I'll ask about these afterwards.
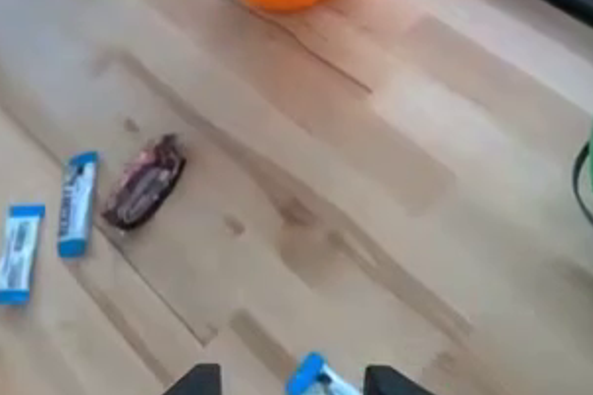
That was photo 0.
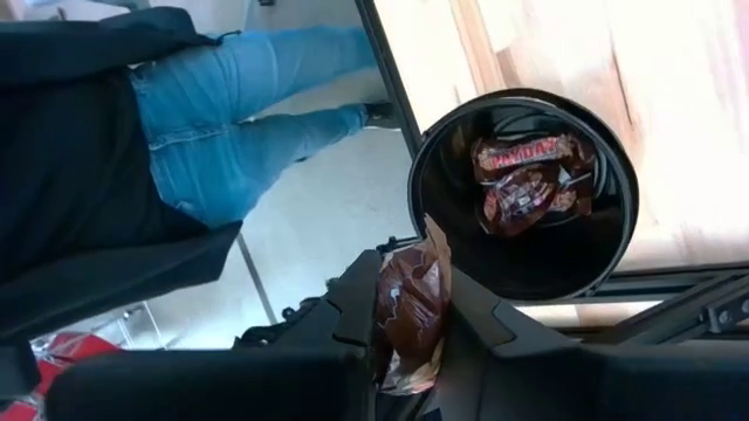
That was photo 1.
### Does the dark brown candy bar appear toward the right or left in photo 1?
right

